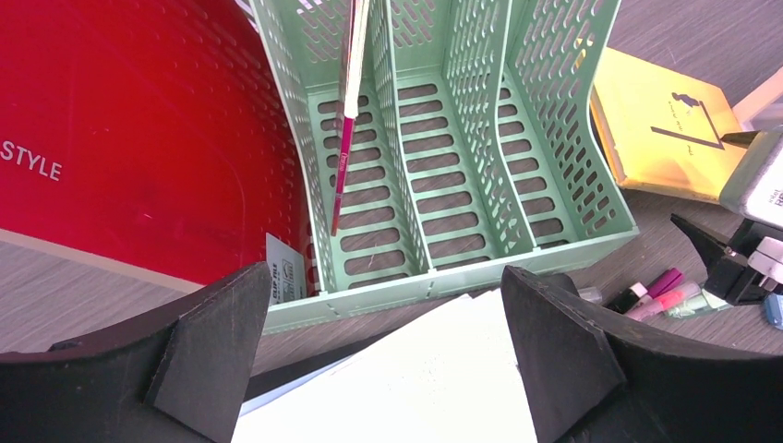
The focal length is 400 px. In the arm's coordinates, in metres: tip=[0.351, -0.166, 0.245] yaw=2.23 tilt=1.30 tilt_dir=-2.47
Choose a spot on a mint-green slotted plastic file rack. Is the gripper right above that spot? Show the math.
Mint-green slotted plastic file rack: pixel (482, 193)
Spot straight below the gripper: (395, 345)
Offset right in the image ≈ 0.088 m
Offset up in the image ≈ 0.148 m
Image right, in the arm's axes = (cos(yaw), sin(yaw)) = (cos(2.23), sin(2.23)) = (-0.612, 0.790)
Image up, in the arm's axes = (-sin(yaw), cos(yaw)) = (-0.790, -0.612)
Move = offset right × image right + offset up × image up = 0.088 × (-0.612, 0.790) + 0.148 × (-0.790, -0.612) = (-0.171, -0.021) m
New position = tip + move = (0.351, -0.166) + (-0.171, -0.021) = (0.180, -0.187) m
Distance to move = √((-0.171)² + (-0.021)²) = 0.172 m
Lined up (within 0.02 m)? 0.172 ≥ 0.02, so no
